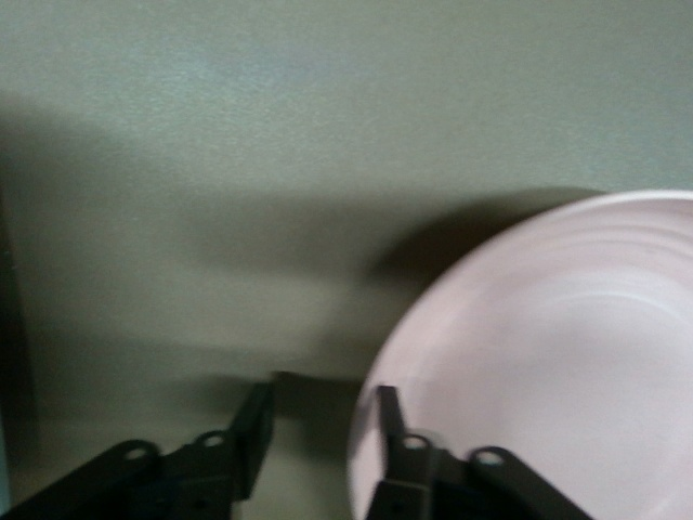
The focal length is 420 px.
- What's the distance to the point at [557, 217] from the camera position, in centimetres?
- Approximately 15.3 cm
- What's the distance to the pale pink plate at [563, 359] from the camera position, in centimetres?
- Approximately 17.1 cm
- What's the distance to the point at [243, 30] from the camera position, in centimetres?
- Approximately 14.3 cm
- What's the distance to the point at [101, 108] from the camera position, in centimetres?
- Approximately 14.6 cm
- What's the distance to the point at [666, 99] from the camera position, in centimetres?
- Approximately 15.3 cm
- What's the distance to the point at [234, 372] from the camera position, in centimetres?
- Approximately 16.7 cm
